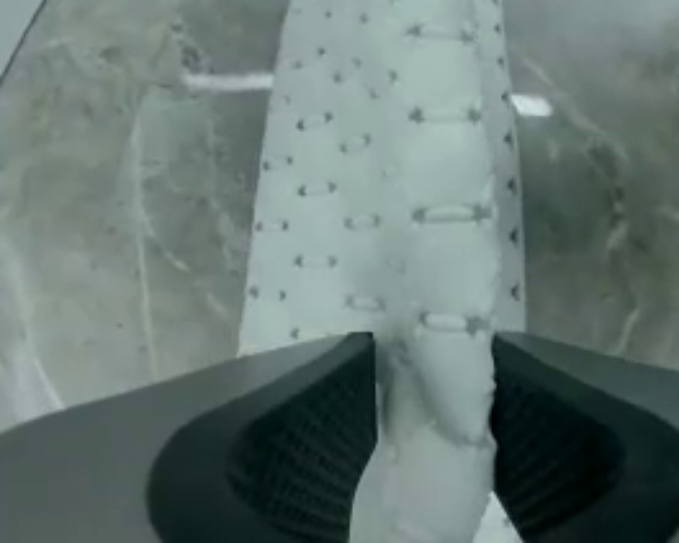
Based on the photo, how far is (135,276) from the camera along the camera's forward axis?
0.584ft

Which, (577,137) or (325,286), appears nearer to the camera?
(325,286)

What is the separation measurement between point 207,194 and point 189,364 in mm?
75

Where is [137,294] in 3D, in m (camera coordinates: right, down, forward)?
(-0.091, 0.014, 0.177)

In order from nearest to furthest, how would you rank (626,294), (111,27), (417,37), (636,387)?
(636,387), (417,37), (626,294), (111,27)

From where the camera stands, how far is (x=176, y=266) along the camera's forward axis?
0.177 meters

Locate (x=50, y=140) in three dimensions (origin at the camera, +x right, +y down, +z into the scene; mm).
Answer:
(-164, -60, 191)

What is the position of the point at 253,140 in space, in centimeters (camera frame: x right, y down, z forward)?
(-4.3, -6.1, 18.0)

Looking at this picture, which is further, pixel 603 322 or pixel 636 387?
pixel 603 322

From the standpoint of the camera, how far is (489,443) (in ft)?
0.310

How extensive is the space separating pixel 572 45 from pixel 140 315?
267mm

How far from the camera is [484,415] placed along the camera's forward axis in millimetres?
96

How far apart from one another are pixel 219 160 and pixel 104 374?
4.37 inches

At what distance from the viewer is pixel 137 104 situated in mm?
188

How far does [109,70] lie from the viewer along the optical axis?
19.2 cm

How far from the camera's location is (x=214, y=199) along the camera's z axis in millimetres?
179

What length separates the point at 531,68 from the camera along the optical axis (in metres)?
0.173

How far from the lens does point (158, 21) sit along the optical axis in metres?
0.194

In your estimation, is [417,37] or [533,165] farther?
[533,165]

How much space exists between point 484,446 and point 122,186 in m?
0.186

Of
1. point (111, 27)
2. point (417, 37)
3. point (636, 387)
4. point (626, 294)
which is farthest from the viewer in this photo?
point (111, 27)

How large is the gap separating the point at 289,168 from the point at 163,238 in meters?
0.081

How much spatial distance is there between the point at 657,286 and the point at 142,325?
23.9cm
